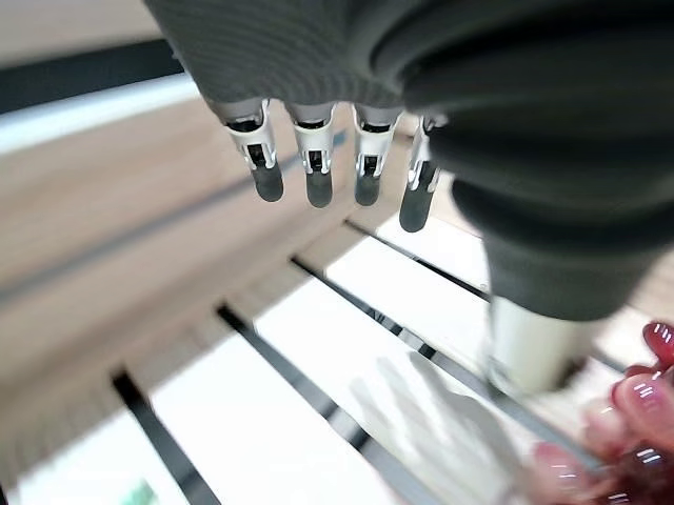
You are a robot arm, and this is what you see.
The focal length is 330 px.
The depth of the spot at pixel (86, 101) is 0.20 m.
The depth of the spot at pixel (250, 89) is 0.08 m.
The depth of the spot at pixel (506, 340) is 0.13 m.
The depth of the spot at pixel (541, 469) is 0.19 m.
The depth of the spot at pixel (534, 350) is 0.12 m.
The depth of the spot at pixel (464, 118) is 0.06 m.
